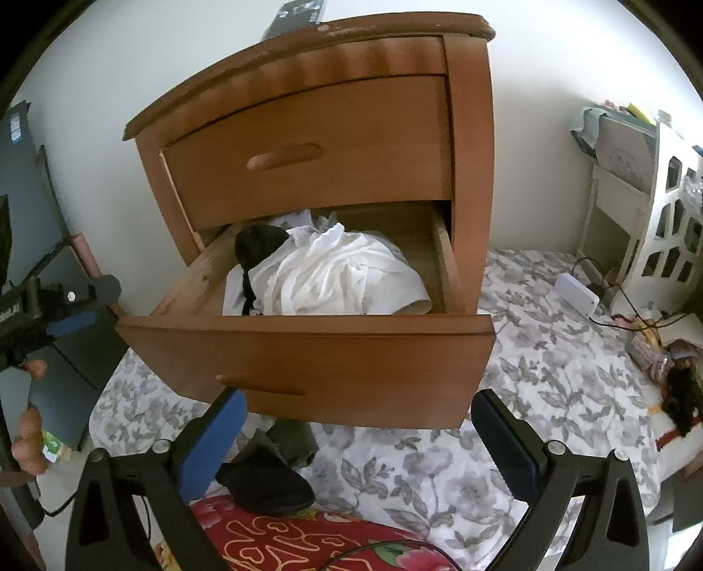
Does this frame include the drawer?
yes
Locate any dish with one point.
not in the image
